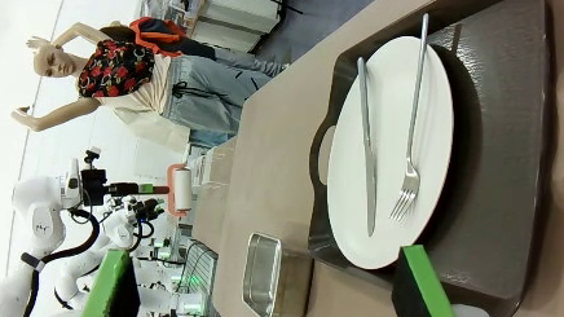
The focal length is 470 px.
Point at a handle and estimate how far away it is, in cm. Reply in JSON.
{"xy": [424, 25], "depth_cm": 44.3}
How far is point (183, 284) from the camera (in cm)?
282.5
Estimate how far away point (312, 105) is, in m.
0.815
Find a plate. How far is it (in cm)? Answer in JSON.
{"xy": [393, 66], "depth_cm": 52.1}
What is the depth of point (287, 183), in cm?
85.2
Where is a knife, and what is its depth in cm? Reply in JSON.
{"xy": [361, 64], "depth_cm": 57.8}
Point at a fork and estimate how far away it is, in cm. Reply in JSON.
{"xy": [410, 184], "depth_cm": 45.2}
